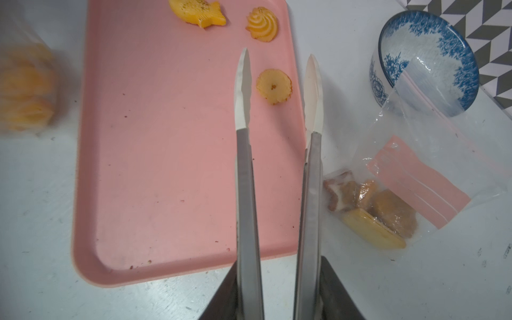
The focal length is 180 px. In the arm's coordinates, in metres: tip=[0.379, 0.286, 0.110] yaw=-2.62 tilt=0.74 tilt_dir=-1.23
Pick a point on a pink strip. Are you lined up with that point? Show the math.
Pink strip: pixel (415, 188)
Going straight down, the gripper lands at: (255, 244)
Offset right in the image ≈ 0.134 m
Offset up in the image ≈ 0.051 m
Image right, in the arm's axes = (cos(yaw), sin(yaw)) = (cos(-2.62), sin(-2.62)) = (-0.867, -0.498)
Image up, in the arm's axes = (-sin(yaw), cos(yaw)) = (0.498, -0.867)
Move = offset right · image right + offset up · image up = 0.134 · (-0.867, -0.498) + 0.051 · (0.498, -0.867) = (-0.091, -0.111) m
Target = tip + move = (0.379, 0.286) + (-0.091, -0.111) = (0.288, 0.175) m
Distance to move = √((-0.091)² + (-0.111)²) = 0.144 m
Lined up (within 0.02 m)? 0.144 ≥ 0.02, so no
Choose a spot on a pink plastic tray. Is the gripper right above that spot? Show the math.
Pink plastic tray: pixel (167, 172)
Going straight down, the gripper lands at: (255, 244)
Offset right in the image ≈ -0.092 m
Offset up in the image ≈ 0.064 m
Image right, in the arm's axes = (cos(yaw), sin(yaw)) = (cos(-2.62), sin(-2.62)) = (-0.867, -0.498)
Image up, in the arm's axes = (-sin(yaw), cos(yaw)) = (0.498, -0.867)
Move = offset right · image right + offset up · image up = -0.092 · (-0.867, -0.498) + 0.064 · (0.498, -0.867) = (0.112, -0.010) m
Target = tip + move = (0.379, 0.286) + (0.112, -0.010) = (0.491, 0.276) m
Distance to move = √(0.112² + (-0.010)²) = 0.112 m
Lined up (within 0.02 m)? 0.112 ≥ 0.02, so no
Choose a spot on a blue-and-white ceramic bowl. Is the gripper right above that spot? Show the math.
Blue-and-white ceramic bowl: pixel (432, 55)
Going straight down, the gripper lands at: (255, 244)
Offset right in the image ≈ 0.232 m
Offset up in the image ≈ 0.230 m
Image right, in the arm's axes = (cos(yaw), sin(yaw)) = (cos(-2.62), sin(-2.62)) = (-0.867, -0.498)
Image up, in the arm's axes = (-sin(yaw), cos(yaw)) = (0.498, -0.867)
Move = offset right · image right + offset up · image up = 0.232 · (-0.867, -0.498) + 0.230 · (0.498, -0.867) = (-0.087, -0.315) m
Target = tip + move = (0.379, 0.286) + (-0.087, -0.315) = (0.292, -0.029) m
Distance to move = √((-0.087)² + (-0.315)²) = 0.327 m
Lined up (within 0.02 m)? 0.327 ≥ 0.02, so no
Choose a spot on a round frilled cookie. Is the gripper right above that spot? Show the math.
Round frilled cookie: pixel (273, 86)
Going straight down, the gripper lands at: (255, 244)
Offset right in the image ≈ 0.016 m
Offset up in the image ≈ 0.168 m
Image right, in the arm's axes = (cos(yaw), sin(yaw)) = (cos(-2.62), sin(-2.62)) = (-0.867, -0.498)
Image up, in the arm's axes = (-sin(yaw), cos(yaw)) = (0.498, -0.867)
Move = offset right · image right + offset up · image up = 0.016 · (-0.867, -0.498) + 0.168 · (0.498, -0.867) = (0.070, -0.154) m
Target = tip + move = (0.379, 0.286) + (0.070, -0.154) = (0.449, 0.132) m
Distance to move = √(0.070² + (-0.154)²) = 0.169 m
Lined up (within 0.02 m)? 0.169 ≥ 0.02, so no
